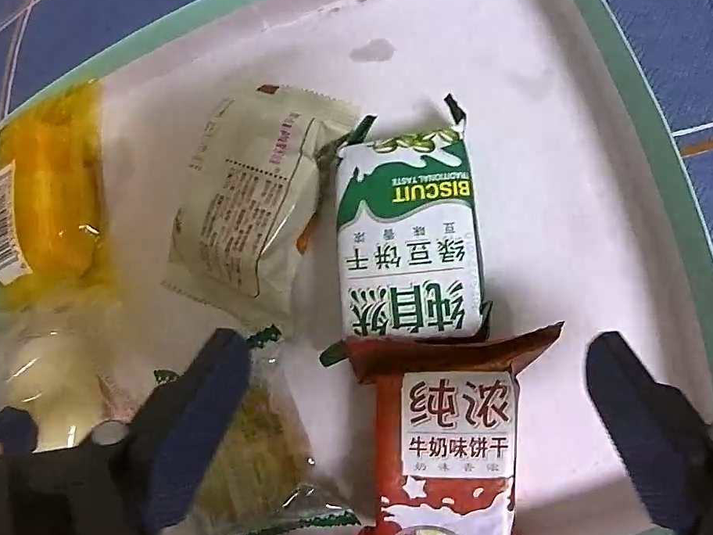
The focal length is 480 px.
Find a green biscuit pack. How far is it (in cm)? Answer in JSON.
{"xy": [409, 230], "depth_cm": 13.6}
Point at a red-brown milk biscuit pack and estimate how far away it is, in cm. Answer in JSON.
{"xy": [444, 457], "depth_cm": 11.9}
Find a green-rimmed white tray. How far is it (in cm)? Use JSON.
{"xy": [639, 89], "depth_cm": 13.6}
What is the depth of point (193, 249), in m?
0.161
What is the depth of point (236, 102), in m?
0.172
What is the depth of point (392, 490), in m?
0.119
